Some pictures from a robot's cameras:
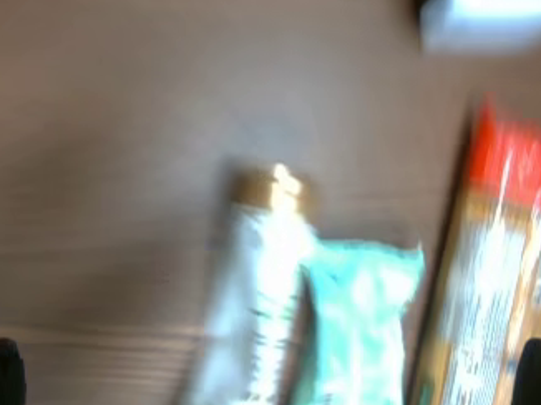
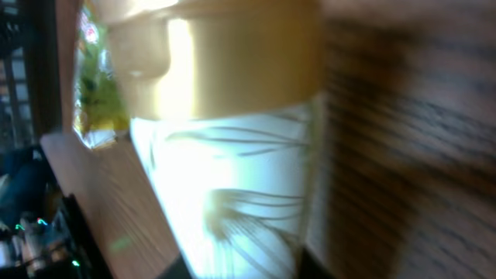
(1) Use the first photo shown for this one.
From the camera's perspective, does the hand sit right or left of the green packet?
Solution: Left
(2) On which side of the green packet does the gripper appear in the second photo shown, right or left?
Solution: Right
